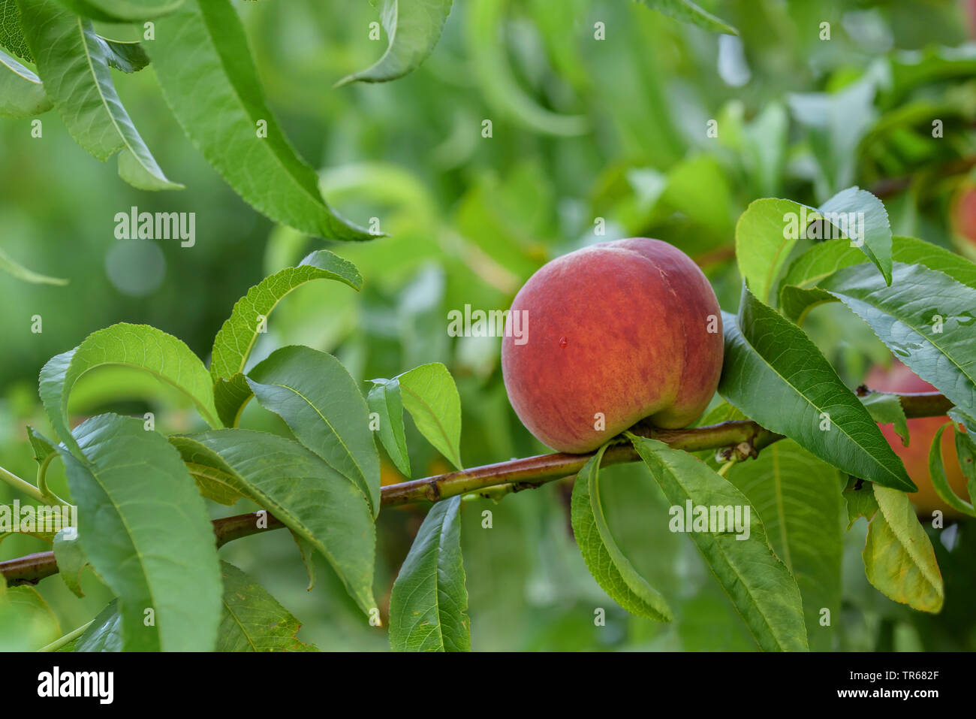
Query: How much is the width of the green leaf at pixel (146, 533) (millimetres)? No need to be exact. Digits only.
Result: 35
Query: To grasp the peach at pixel (613, 343), what opening width is needed (millimetres)? No need to be exact. Digits only.
Result: 75
Query: Which lies at a shorter distance from the camera: the green leaf at pixel (146, 533) or the peach at pixel (613, 343)?
Result: green leaf
